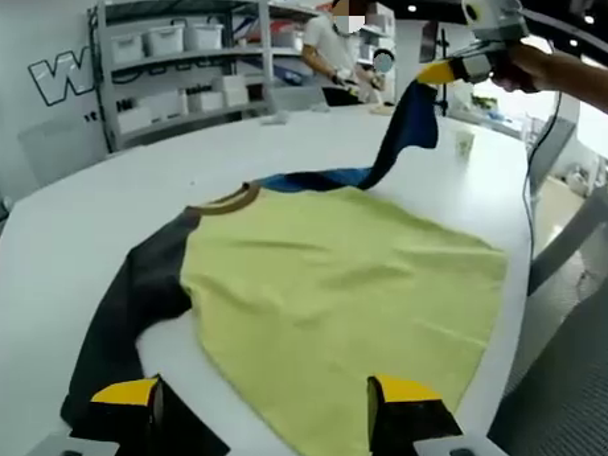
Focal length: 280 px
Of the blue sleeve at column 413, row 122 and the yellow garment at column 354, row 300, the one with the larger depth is the blue sleeve.
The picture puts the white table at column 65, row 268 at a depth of 0.295 meters.
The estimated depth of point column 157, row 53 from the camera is 1.647 meters.
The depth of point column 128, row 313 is 0.226 meters.
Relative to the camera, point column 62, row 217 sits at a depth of 0.444 meters.
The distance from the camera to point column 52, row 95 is 1.473 meters.
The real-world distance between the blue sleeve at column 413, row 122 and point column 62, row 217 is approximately 0.674 meters.
